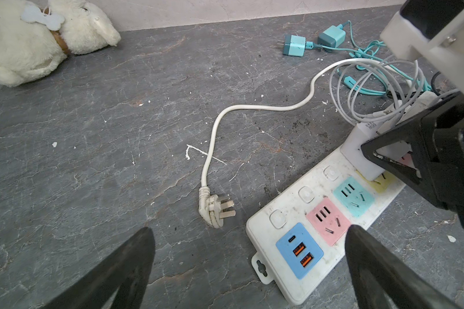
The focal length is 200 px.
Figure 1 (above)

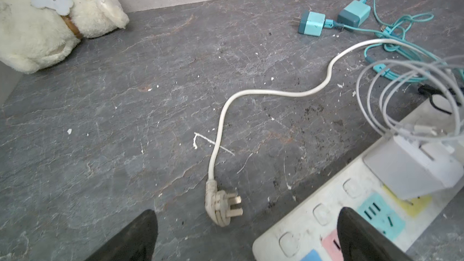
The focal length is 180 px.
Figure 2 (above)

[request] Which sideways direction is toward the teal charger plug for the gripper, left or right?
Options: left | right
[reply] right
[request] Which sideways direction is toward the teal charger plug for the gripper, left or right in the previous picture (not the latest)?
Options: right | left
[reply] right
